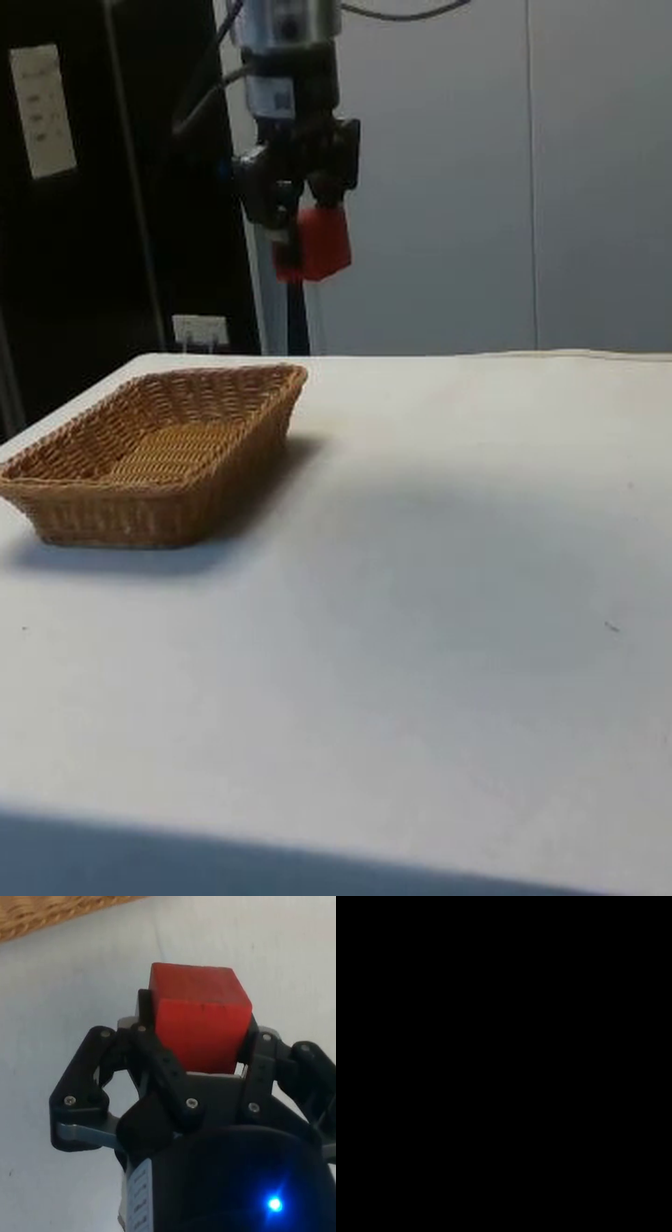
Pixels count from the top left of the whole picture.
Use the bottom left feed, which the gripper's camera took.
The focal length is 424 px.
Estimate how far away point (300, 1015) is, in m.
0.501
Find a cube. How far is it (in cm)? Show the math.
Position in the image: (201, 1018)
Edge pixels: (155, 1016), (249, 1023)
Span in pixels = sqrt((249 - 155)^2 + (1023 - 1016)^2) = 94 px
Physical span: about 4.2 cm
Distance = focal length * physical span / span in pixels = 424 * 4.2 / 94 = 18.9 cm
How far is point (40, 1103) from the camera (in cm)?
52.4
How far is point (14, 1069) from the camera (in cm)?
48.8
